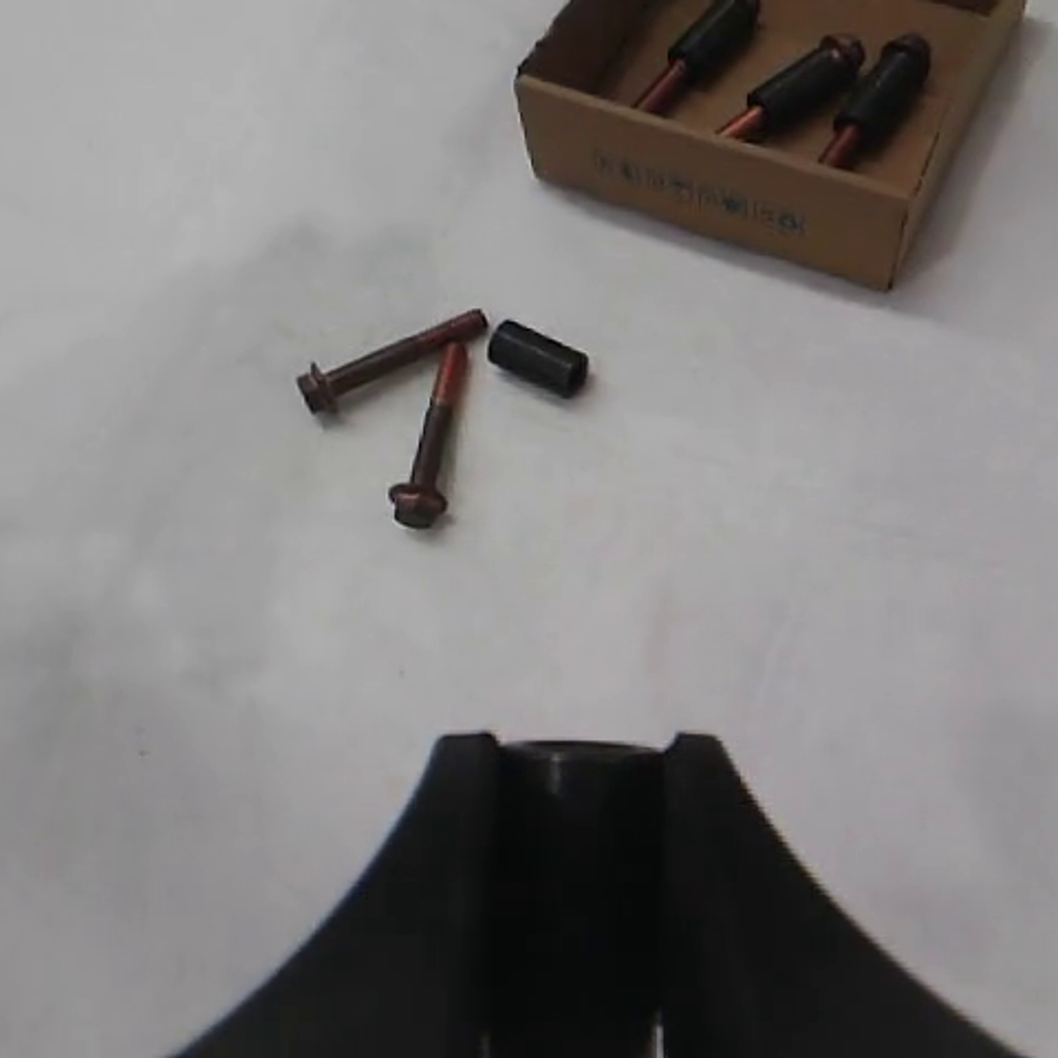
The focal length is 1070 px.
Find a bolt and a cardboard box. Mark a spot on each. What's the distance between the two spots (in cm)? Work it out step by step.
Bolt: at (417, 497), depth ≈ 34.8 cm
Cardboard box: at (765, 197), depth ≈ 36.6 cm
Gap in the image plane ≈ 15.4 cm
Depth gap = 36.6 - 34.8 = 1.8 cm
Straight-line distance = sqrt(gap in the image plane^2 + depth gap^2) = sqrt(15.4^2 + 1.8^2) = 15.5 cm
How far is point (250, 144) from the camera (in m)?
0.438
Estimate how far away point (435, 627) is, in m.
0.343
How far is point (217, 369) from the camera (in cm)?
39.0
